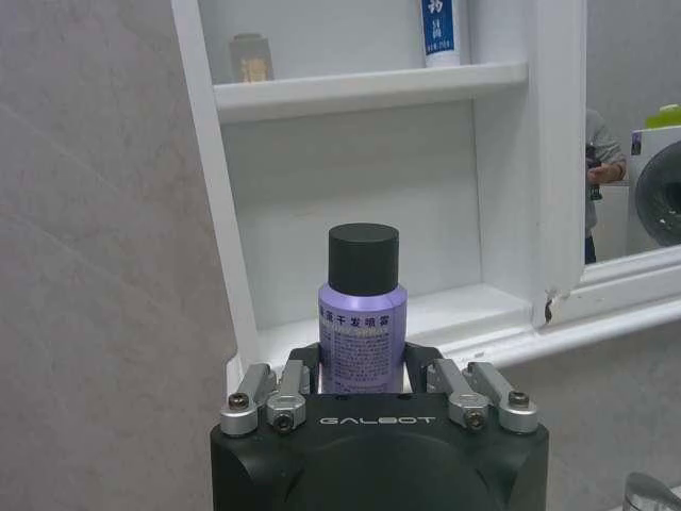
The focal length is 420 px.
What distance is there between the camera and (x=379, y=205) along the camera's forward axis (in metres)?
0.43

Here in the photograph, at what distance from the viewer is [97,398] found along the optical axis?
0.40 meters

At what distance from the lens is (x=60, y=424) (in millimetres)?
399

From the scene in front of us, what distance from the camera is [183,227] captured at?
1.266ft

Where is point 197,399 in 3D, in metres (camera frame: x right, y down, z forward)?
(-0.146, 0.140, 0.419)

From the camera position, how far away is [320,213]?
0.41 meters

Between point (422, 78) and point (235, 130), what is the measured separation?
6.63 inches

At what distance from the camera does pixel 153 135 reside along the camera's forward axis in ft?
1.20

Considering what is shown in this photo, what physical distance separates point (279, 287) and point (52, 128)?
9.31 inches

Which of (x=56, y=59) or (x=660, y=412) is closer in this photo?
(x=56, y=59)

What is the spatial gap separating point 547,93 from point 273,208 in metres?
0.26

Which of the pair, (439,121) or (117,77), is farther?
(439,121)

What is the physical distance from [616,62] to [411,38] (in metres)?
0.21

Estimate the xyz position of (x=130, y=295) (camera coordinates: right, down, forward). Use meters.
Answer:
(-0.197, 0.033, 0.387)

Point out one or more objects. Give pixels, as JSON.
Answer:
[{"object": "purple shampoo bottle", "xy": [362, 320]}]

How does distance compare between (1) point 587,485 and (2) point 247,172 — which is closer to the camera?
(2) point 247,172

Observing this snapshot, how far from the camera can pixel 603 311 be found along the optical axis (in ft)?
1.34

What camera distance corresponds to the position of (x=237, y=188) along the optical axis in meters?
0.39
